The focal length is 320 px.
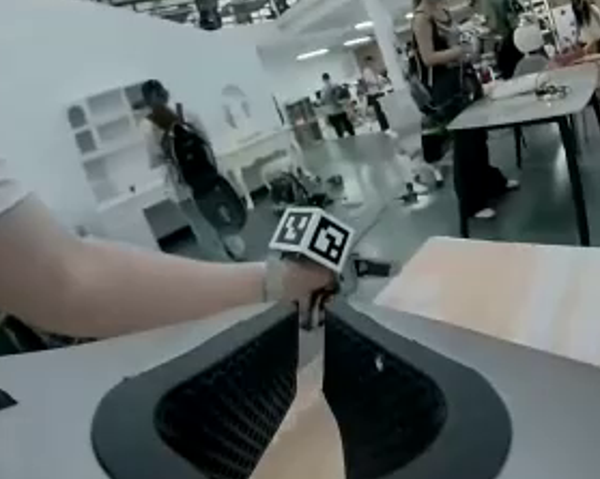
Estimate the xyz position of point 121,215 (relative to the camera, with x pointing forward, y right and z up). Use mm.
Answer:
(3158, -1847, 174)

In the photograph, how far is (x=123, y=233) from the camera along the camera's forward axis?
3.190 metres

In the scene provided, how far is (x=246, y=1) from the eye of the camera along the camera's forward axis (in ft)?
16.737

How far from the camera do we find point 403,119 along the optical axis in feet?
8.826

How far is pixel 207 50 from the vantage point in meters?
3.580

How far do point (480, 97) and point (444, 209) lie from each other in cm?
84.3

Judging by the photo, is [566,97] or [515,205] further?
[515,205]

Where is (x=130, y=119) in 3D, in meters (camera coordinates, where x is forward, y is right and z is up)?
(3.098, -1.861, 1.217)

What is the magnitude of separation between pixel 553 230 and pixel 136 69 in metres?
3.997

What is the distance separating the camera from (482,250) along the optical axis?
0.565 meters

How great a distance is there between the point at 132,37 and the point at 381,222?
3333 mm

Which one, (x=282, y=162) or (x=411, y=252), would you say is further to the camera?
(x=282, y=162)

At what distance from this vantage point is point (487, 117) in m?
1.321

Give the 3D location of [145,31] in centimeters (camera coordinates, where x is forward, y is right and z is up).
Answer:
(301.5, -185.0, 231.6)

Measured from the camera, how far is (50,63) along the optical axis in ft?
8.163

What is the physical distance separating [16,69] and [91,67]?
2.567ft

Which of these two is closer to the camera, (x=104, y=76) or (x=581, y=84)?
(x=581, y=84)

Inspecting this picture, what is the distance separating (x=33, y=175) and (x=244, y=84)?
275.7 cm

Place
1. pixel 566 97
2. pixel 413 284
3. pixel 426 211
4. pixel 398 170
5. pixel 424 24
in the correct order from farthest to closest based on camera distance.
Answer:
pixel 398 170
pixel 426 211
pixel 424 24
pixel 566 97
pixel 413 284

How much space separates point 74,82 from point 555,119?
3913 mm

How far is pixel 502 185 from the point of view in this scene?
2.033 meters

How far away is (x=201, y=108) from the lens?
3591 mm

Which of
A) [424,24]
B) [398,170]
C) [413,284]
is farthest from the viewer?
[398,170]
